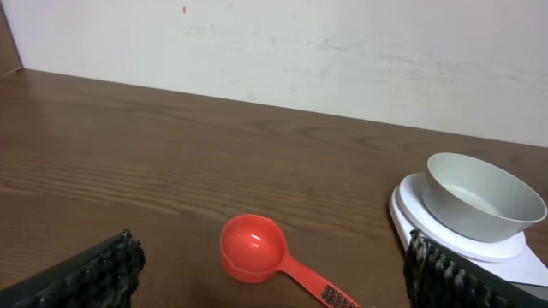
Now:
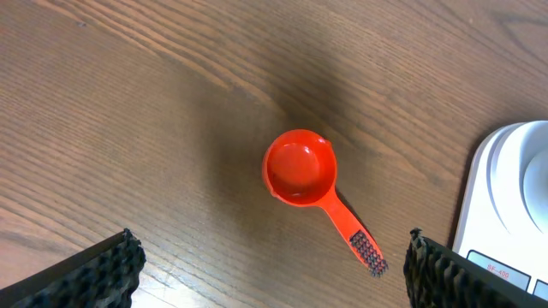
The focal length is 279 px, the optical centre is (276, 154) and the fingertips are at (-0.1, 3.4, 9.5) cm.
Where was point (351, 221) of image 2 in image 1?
[316, 278]
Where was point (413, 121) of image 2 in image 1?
[334, 203]
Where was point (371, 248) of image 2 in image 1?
[346, 302]
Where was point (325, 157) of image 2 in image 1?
[272, 231]
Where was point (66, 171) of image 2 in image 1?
out of view
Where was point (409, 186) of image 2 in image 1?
[354, 246]
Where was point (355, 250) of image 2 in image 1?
[332, 306]
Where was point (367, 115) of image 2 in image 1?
[297, 207]
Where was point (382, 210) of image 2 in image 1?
[341, 270]
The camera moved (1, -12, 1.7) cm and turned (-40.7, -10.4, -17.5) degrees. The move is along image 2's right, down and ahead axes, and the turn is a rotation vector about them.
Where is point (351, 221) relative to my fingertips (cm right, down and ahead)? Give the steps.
Match in image 1: (316, 278)
Lens distortion: small
With the camera's turn undone = (316, 278) rotated by (40.7, 10.4, 17.5) degrees = (359, 88)
Parallax in y = 88 - 221 = -133 px
Pixels from centre = 88 - 154 = -66 px
Depth = (focal length * move down - pixels from centre * move ahead) / parallax = (279 * (-12) - (-66) * 1.7) / (-133) = (-3348 - (-112.2)) / (-133) = -3235.8 / (-133) = 24.3 cm
Right of the camera = (x - centre x) * depth / focal length = (351 - 276) * 24.3 / 279 = 6.5 cm
Down from the camera = (y - centre y) * depth / focal length = (221 - 154) * 24.3 / 279 = 5.8 cm
Offset = (right, down, depth) - fingertips = (6.5, 5.8, 24.3) - (-0.1, 3.4, 9.5) = (6.6, 2.4, 14.8) cm
If I closed now, would that point be between the fingertips? no
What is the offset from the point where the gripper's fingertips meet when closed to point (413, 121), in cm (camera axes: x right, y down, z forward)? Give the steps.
Match in image 1: (334, 203)
Lens distortion: small
With the camera's turn undone = (334, 203) rotated by (40.7, 10.4, 17.5) degrees = (415, 17)
Parallax in y = 17 - 121 = -104 px
Pixels from centre = 17 - 154 = -137 px
Depth = (focal length * move down - pixels from centre * move ahead) / parallax = (279 * (-12) - (-137) * 1.7) / (-104) = (-3348 - (-232.9)) / (-104) = -3115.1 / (-104) = 30.0 cm
Right of the camera = (x - centre x) * depth / focal length = (413 - 276) * 30.0 / 279 = 14.7 cm
Down from the camera = (y - centre y) * depth / focal length = (121 - 154) * 30.0 / 279 = -3.5 cm
Offset = (right, down, depth) - fingertips = (14.7, -3.5, 30.0) - (-0.1, 3.4, 9.5) = (14.8, -6.9, 20.5) cm
If I closed now, would that point be between the fingertips? no
